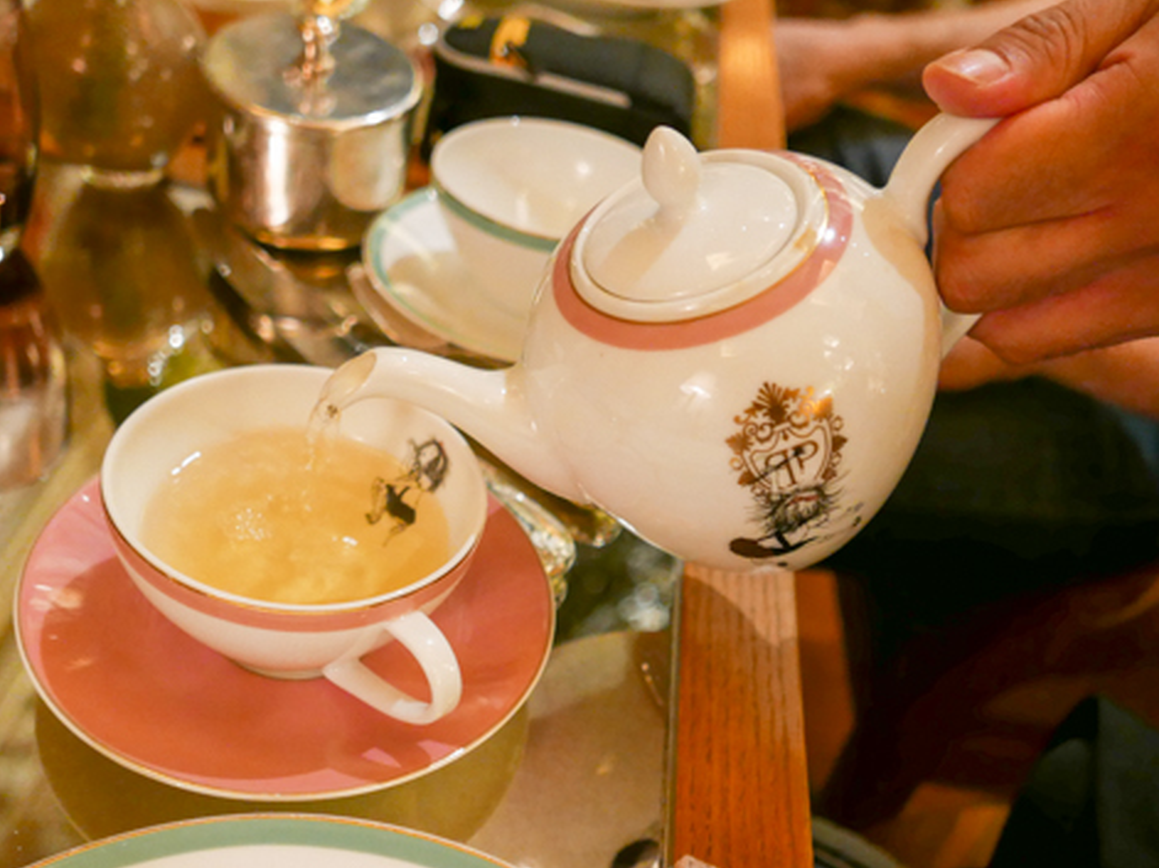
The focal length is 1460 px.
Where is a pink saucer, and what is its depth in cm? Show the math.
Position in the image: (254, 711)
Edges: (23, 657), (535, 682)
Apparent size = sqrt((535 - 23)^2 + (682 - 657)^2) = 513 px
Physical size: about 14.8 cm
Distance = focal length * physical size / apparent size = 1460 * 14.8 / 513 = 42.1 cm
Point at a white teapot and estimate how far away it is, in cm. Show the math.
Position in the image: (717, 352)
Edges: (338, 406), (933, 284)
Apparent size = sqrt((933 - 338)^2 + (406 - 284)^2) = 607 px
Physical size: about 16.6 cm
Distance = focal length * physical size / apparent size = 1460 * 16.6 / 607 = 39.9 cm
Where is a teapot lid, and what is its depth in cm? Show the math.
Position in the image: (695, 232)
Edges: (572, 276), (820, 190)
Apparent size = sqrt((820 - 572)^2 + (276 - 190)^2) = 262 px
Physical size: about 7.1 cm
Distance = focal length * physical size / apparent size = 1460 * 7.1 / 262 = 39.6 cm
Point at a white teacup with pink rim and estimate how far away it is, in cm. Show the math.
Position in the image: (377, 510)
Edges: (111, 441), (446, 598)
Apparent size = sqrt((446 - 111)^2 + (598 - 441)^2) = 370 px
Physical size: about 11.5 cm
Distance = focal length * physical size / apparent size = 1460 * 11.5 / 370 = 45.4 cm
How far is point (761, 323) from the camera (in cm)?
38.2
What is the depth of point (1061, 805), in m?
0.578
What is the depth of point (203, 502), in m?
0.460
